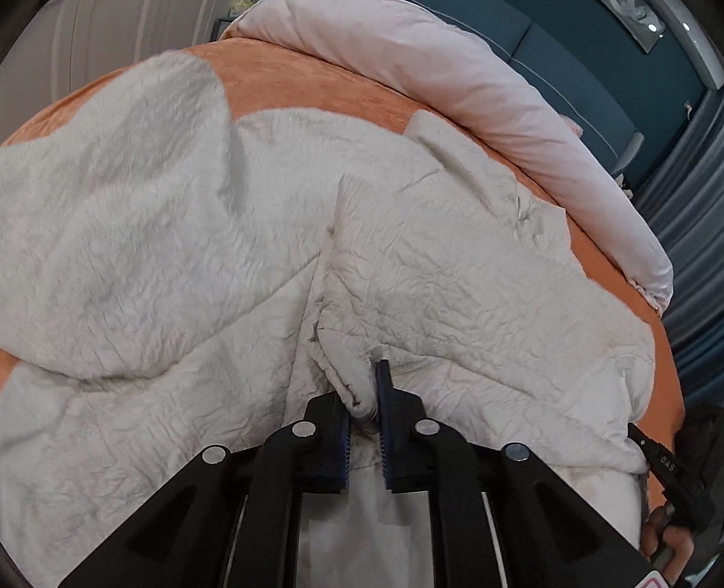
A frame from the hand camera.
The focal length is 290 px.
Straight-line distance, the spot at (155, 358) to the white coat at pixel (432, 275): 13.3cm.
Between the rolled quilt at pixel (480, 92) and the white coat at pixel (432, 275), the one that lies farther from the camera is the rolled quilt.
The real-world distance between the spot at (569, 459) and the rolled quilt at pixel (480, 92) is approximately 62.8cm.
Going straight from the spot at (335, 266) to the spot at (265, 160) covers 8.7cm.
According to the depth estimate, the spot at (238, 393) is 9.5cm from the camera.
